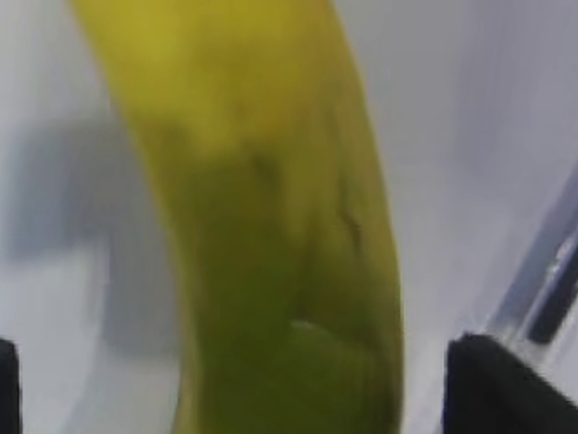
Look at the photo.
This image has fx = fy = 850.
How far must I push the gripper forward so the fingertips line up with the yellow banana near (x=249, y=175)?
About 0.3 inches
Is the robot's tool lined up with the yellow banana near (x=249, y=175), allowing 0.6 inches of error? Reply YES or NO.
NO
